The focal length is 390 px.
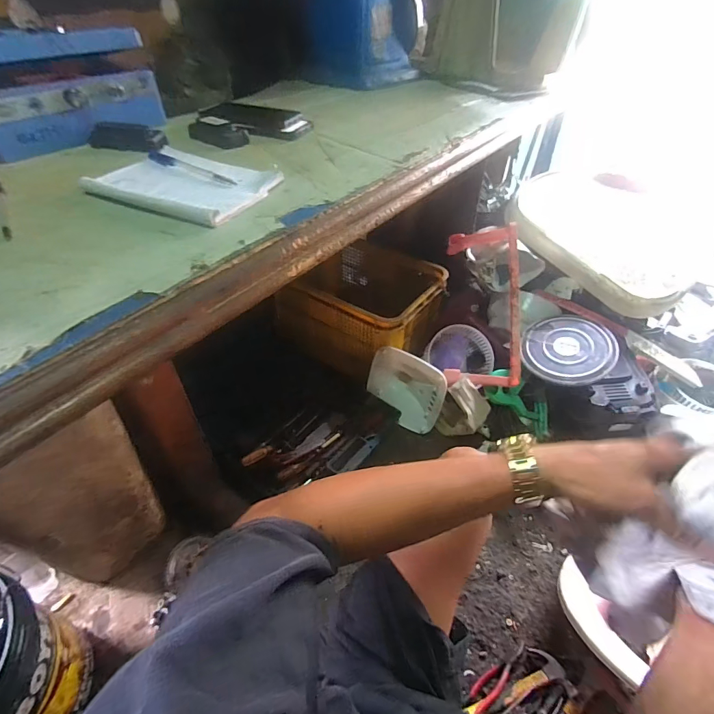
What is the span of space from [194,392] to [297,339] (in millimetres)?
316

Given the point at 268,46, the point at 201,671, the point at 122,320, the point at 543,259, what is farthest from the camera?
the point at 543,259

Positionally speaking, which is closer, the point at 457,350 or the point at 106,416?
the point at 106,416

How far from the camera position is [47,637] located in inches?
24.52

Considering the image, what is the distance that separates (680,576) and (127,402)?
77.5 centimetres

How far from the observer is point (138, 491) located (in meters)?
0.797

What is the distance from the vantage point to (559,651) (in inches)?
30.09

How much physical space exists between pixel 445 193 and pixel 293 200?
0.772 m

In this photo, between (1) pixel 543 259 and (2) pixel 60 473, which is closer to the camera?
(2) pixel 60 473

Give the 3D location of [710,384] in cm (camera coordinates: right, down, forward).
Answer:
(100.3, 8.0, 108.1)

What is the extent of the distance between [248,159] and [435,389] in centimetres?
73.9

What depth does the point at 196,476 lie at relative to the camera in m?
0.915

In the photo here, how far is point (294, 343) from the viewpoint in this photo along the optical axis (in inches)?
45.75

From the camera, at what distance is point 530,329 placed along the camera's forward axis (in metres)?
1.112

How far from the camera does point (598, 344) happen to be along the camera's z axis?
1044mm

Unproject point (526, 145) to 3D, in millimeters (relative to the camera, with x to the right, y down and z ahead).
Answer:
(676, -838, 1592)

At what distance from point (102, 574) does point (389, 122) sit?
1126mm

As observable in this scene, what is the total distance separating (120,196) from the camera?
49.8 cm

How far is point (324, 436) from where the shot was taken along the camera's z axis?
1108 mm

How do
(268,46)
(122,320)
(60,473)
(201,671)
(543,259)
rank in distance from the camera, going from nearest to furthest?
(201,671) → (122,320) → (60,473) → (268,46) → (543,259)

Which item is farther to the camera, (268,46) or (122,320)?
(268,46)

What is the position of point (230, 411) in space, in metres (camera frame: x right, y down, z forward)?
(-0.350, 0.153, 1.091)

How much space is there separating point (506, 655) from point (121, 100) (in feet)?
4.075
